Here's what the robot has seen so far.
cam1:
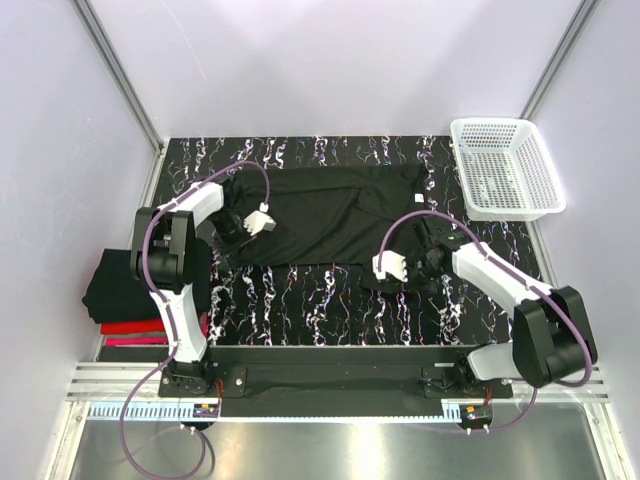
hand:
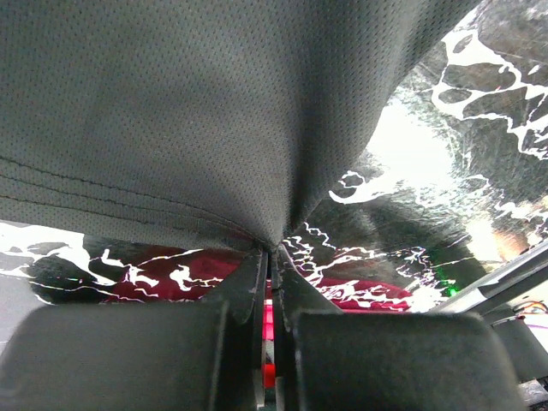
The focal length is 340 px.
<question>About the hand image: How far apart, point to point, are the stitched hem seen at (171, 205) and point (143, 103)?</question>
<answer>Approx. 43 millimetres</answer>
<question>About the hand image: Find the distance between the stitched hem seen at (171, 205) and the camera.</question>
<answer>Approx. 128 millimetres</answer>
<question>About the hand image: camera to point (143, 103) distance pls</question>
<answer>Approx. 97 millimetres</answer>
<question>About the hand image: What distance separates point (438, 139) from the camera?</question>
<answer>Approx. 138 millimetres</answer>
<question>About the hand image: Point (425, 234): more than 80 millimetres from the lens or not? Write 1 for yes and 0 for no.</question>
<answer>1</answer>
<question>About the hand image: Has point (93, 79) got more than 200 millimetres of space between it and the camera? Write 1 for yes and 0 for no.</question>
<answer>0</answer>
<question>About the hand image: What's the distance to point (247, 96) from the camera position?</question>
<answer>Approx. 103 millimetres</answer>
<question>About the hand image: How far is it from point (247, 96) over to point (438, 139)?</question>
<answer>Approx. 85 millimetres</answer>
